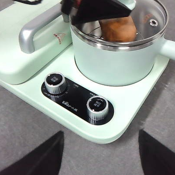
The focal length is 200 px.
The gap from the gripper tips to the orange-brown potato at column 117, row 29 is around 23.0 cm.
